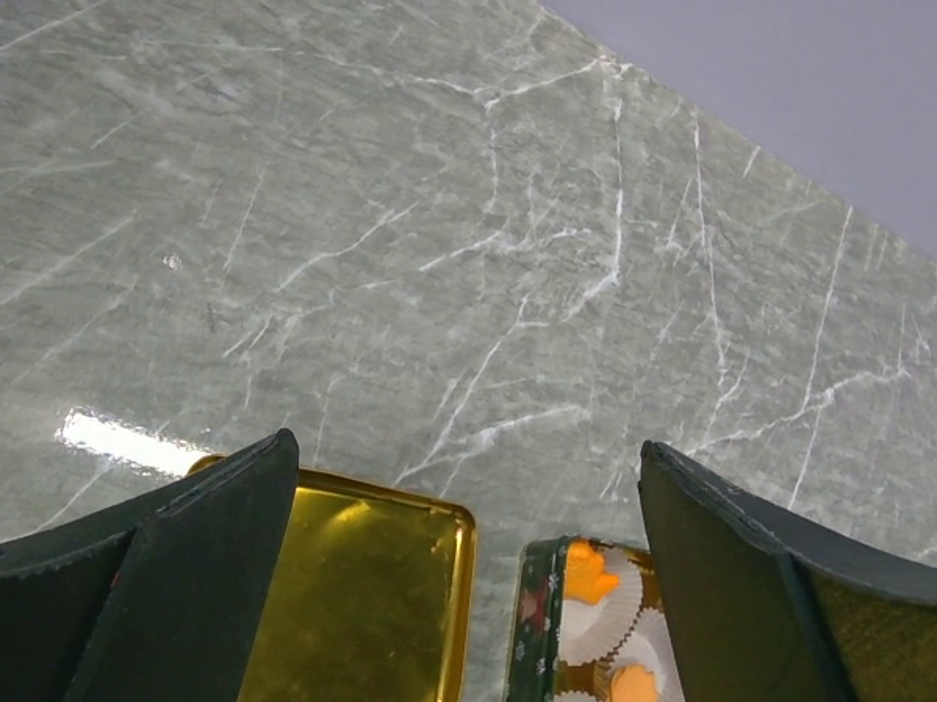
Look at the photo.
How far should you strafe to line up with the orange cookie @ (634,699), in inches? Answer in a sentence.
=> The TCP must translate sideways to align with the orange cookie @ (634,699), by 4 in to the right.
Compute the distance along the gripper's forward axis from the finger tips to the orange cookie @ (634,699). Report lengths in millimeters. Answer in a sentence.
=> Counting only the direction the gripper points, the orange cookie @ (634,699) is ahead of the jaw tips by 10 mm.
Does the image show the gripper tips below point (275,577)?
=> No.
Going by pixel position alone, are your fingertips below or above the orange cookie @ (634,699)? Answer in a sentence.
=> In the photo, the fingertips are above the orange cookie @ (634,699).
